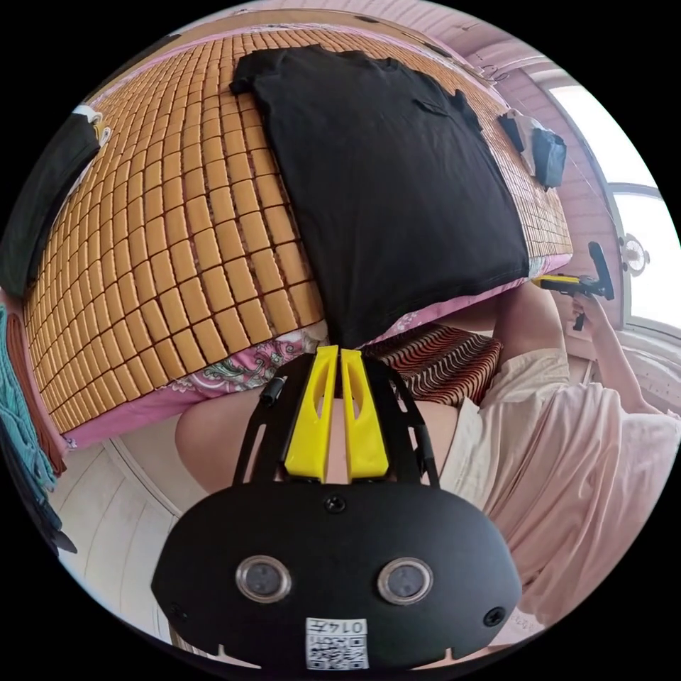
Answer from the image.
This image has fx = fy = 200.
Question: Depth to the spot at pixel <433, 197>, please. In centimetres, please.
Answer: 22.8 cm.

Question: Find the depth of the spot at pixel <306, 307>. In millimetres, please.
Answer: 201 mm.

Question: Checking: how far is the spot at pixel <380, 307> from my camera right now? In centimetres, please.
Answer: 23.1 cm.

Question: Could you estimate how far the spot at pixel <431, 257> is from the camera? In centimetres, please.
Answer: 24.2 cm.

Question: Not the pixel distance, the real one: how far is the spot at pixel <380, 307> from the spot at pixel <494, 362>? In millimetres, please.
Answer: 306 mm.

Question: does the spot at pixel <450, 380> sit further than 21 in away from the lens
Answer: No.

